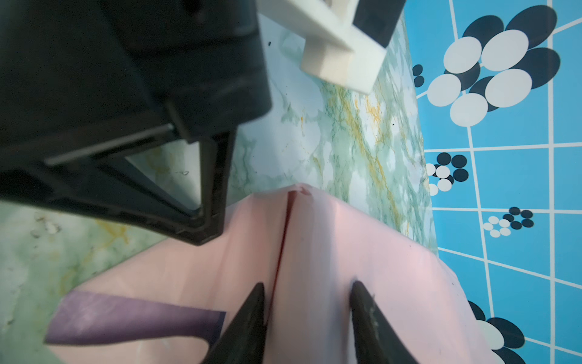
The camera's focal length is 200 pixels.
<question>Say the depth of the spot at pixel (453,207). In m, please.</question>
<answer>0.417</answer>
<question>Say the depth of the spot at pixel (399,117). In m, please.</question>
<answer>0.328</answer>
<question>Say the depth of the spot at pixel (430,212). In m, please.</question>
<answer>0.392</answer>
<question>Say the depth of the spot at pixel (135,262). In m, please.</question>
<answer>0.096</answer>
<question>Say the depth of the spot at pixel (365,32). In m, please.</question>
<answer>0.079</answer>
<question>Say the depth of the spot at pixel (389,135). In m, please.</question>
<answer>0.297</answer>
